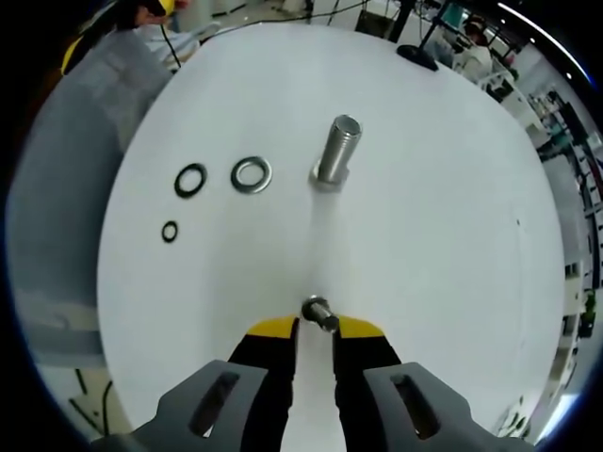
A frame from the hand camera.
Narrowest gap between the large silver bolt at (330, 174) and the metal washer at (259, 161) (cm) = 3
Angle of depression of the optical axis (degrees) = 74
